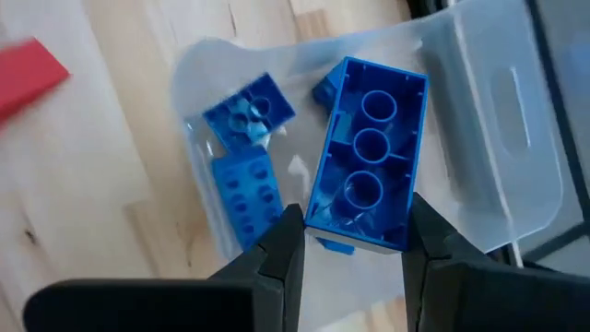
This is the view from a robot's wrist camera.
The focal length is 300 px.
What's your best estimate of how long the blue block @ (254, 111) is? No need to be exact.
~5 cm
